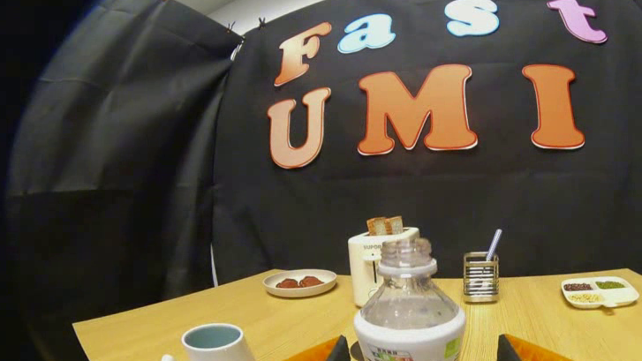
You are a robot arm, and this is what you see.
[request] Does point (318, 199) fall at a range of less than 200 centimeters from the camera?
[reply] Yes
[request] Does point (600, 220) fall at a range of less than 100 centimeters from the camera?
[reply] Yes
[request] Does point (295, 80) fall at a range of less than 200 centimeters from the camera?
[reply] Yes
